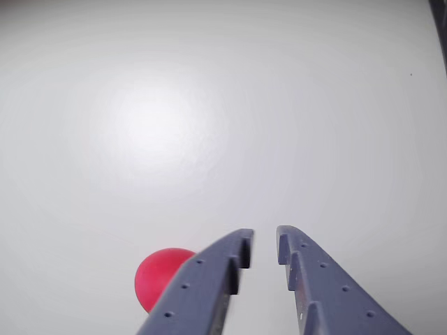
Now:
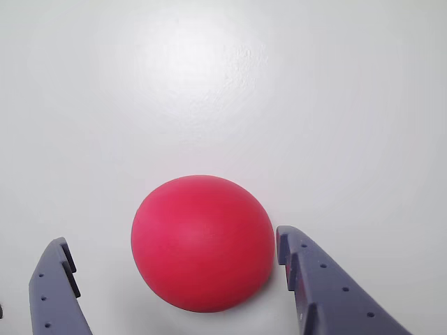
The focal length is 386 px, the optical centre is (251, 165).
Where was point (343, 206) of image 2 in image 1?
[263, 248]
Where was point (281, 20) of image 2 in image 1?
[191, 133]
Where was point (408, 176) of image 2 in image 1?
[306, 215]
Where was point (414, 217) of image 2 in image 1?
[319, 241]
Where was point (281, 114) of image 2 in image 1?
[206, 200]
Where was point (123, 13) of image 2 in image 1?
[88, 154]
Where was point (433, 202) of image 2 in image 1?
[332, 227]
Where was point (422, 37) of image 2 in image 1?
[297, 107]
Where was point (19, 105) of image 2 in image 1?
[37, 229]
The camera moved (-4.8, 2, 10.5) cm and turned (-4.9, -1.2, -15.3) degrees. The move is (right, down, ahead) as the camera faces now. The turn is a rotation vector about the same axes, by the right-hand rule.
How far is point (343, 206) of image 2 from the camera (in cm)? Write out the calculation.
Same point in image 1: (263, 248)
Lens distortion: small
With the camera's turn undone = (263, 248) rotated by (4.9, 1.2, 15.3) degrees = (253, 216)
Parallax in x = 253 - 343 = -90 px
Pixels from centre = 253 - 251 = 2 px
Depth = (focal length * move right - pixels from centre * move ahead) / parallax = (386 * (-4.8) - 2 * 10.5) / (-90) = (-1852.8 - 21) / (-90) = -1873.8 / (-90) = 20.8 cm
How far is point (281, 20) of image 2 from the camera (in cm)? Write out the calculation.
Same point in image 1: (191, 133)
Lens distortion: too large to triangulate
Depth by eye ~ 20.6 cm
